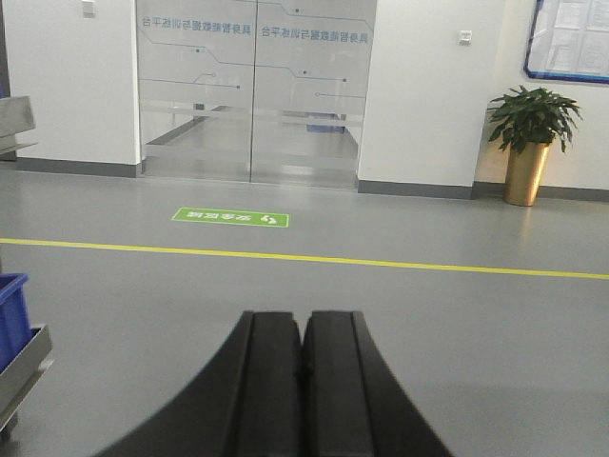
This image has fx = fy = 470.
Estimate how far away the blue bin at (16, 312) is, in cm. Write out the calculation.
True span ≈ 17.9 cm
Endpoints: (16, 273), (16, 355)
Apparent span = 355 − 273 = 82 px
Depth = focal length × true span ÷ apparent span = 470 × 17.9 ÷ 82 = 102.6 cm
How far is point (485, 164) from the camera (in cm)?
392.7
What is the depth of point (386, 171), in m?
3.85
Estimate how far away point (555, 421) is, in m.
1.46
